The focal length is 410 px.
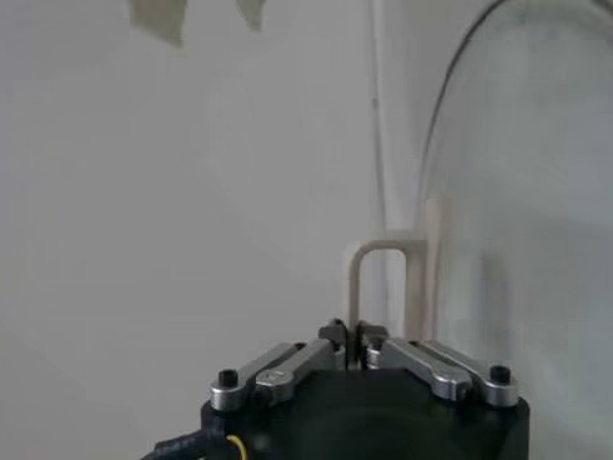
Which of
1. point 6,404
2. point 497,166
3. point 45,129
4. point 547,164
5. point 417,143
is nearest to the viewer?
point 547,164

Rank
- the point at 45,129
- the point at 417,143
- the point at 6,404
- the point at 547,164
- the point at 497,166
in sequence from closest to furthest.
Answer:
the point at 547,164
the point at 497,166
the point at 417,143
the point at 45,129
the point at 6,404

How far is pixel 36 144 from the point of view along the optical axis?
57.0 centimetres

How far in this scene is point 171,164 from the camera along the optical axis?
0.58m

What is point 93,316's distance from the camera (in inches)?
24.24

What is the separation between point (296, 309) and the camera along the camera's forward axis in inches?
24.62

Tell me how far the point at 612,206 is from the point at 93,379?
698 mm

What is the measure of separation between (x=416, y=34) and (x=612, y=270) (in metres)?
0.28

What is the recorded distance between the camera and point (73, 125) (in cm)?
56.7

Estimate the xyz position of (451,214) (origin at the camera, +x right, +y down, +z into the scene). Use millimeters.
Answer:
(107, -11, 298)

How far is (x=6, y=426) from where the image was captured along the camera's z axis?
0.64 meters

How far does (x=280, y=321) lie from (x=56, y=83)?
17.54 inches

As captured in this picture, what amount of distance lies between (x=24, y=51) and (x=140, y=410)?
530 mm

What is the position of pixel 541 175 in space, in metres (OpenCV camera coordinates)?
(0.106, -0.024, 0.180)

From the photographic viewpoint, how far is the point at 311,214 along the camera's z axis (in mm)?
599

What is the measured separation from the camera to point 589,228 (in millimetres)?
150

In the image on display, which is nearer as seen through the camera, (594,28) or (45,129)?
(594,28)

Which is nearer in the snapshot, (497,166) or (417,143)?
(497,166)

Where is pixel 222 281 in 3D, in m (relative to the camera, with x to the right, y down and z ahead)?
(-0.123, 0.077, 0.614)

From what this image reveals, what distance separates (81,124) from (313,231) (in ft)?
1.14

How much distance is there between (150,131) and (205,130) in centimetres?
7.4

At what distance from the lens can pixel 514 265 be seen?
0.21 meters

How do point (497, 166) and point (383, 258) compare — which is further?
point (383, 258)
